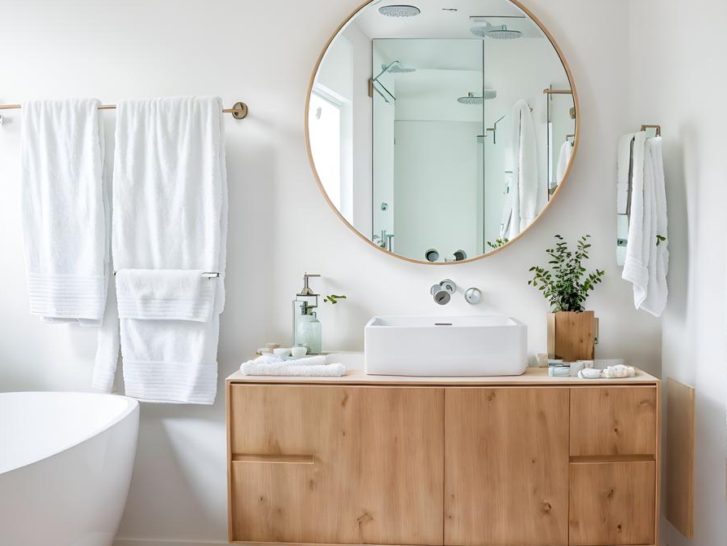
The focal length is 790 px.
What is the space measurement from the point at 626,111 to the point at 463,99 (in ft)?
1.83

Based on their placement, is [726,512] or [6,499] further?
[726,512]

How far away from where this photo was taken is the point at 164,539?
280cm

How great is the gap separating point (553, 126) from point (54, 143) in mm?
1727

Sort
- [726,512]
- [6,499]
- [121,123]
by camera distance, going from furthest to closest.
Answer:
[121,123] > [726,512] > [6,499]

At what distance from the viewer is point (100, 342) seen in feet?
9.06

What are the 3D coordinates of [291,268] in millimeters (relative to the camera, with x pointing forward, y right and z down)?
(2792, -255, -15)

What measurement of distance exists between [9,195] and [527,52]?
1921mm

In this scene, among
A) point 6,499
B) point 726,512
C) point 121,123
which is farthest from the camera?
point 121,123

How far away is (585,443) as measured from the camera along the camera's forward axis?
2327 millimetres

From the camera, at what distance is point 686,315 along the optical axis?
8.34 ft

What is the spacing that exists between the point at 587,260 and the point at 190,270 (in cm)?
137

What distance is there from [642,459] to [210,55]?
194cm

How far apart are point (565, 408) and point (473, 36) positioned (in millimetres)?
1297

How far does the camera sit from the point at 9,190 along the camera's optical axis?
2866 millimetres

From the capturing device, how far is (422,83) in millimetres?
2761

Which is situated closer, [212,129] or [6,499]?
[6,499]

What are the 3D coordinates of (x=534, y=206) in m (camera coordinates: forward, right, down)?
(2.73, 0.58, -0.22)

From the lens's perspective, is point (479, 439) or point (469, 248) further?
point (469, 248)

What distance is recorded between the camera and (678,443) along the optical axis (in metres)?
2.57

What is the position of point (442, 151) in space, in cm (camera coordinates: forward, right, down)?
(276, 27, -42)

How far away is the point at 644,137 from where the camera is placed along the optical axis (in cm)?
254

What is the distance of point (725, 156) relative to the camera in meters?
2.26
